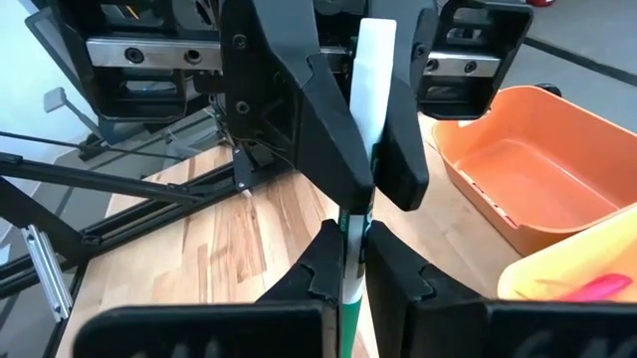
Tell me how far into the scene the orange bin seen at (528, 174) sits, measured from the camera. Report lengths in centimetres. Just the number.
40.2
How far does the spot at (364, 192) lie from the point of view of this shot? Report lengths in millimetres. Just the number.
79
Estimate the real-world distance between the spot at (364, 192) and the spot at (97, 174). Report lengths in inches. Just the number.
20.9
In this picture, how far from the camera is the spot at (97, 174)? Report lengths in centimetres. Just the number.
48.0
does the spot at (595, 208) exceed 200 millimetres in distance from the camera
yes
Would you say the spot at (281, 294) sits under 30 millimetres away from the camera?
no
